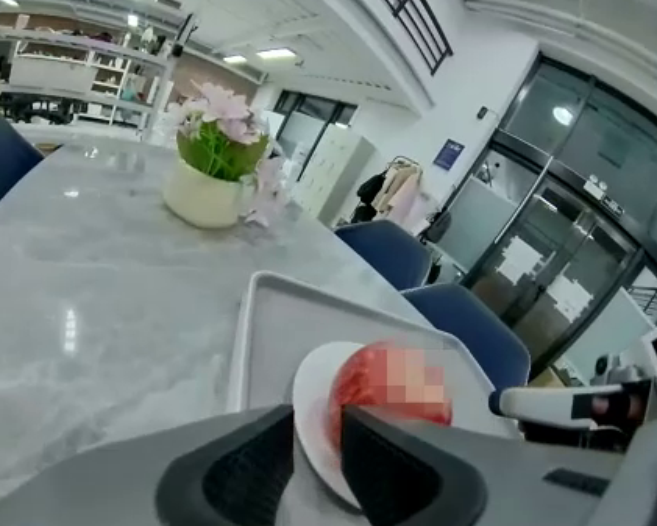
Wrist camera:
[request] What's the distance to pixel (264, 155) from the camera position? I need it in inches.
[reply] In this image, the depth of pixel (264, 155) is roughly 13.2 in.
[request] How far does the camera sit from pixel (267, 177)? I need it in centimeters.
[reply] Pixel (267, 177) appears at a camera distance of 35.4 cm.
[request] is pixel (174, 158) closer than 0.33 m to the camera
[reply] No.
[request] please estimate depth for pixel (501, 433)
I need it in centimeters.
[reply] Pixel (501, 433) is at a depth of 23.7 cm.
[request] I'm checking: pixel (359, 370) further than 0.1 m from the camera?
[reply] Yes.
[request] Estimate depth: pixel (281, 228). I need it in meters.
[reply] Relative to the camera, pixel (281, 228) sits at a depth of 0.493 m.
